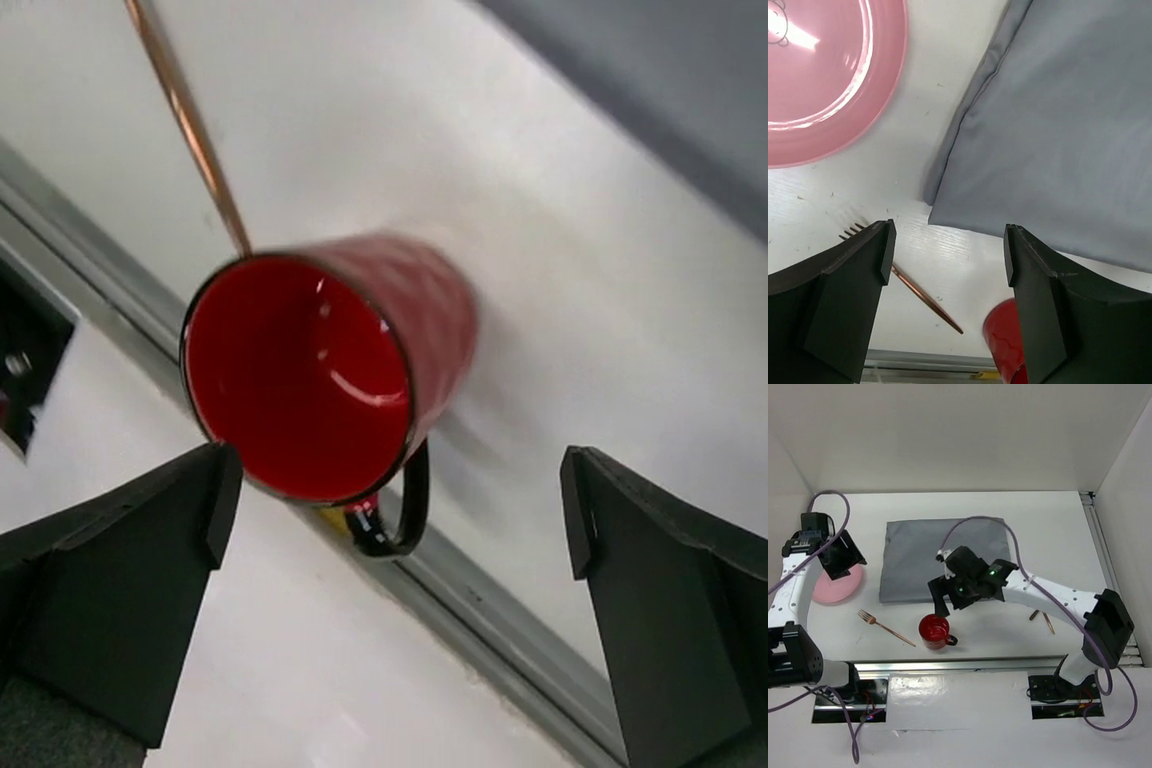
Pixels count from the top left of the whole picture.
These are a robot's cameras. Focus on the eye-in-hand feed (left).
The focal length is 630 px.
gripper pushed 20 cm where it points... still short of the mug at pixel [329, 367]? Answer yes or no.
No.
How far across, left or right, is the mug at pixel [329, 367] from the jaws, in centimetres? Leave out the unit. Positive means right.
-3.8
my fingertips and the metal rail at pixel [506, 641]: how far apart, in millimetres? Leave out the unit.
206
